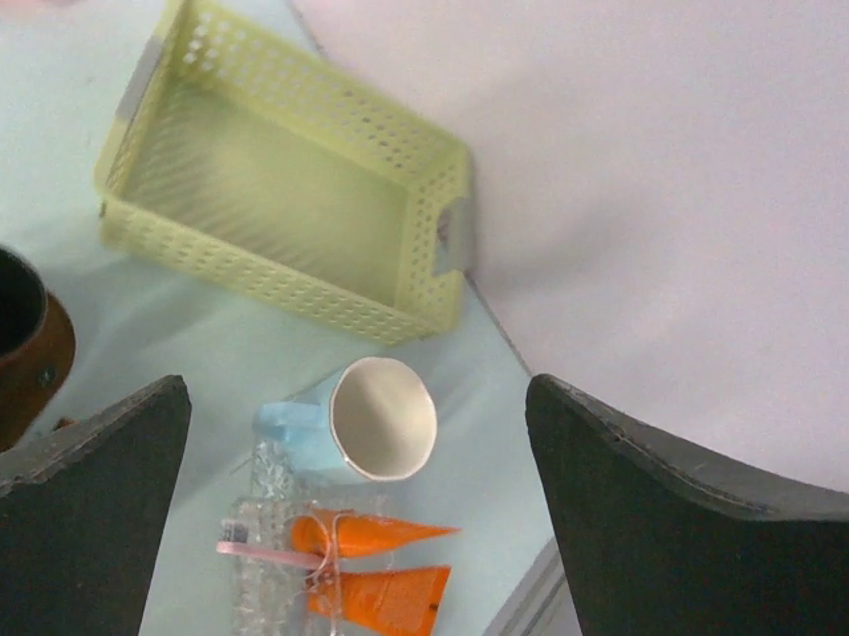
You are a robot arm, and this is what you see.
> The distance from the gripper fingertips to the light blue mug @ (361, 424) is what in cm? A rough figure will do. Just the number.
27
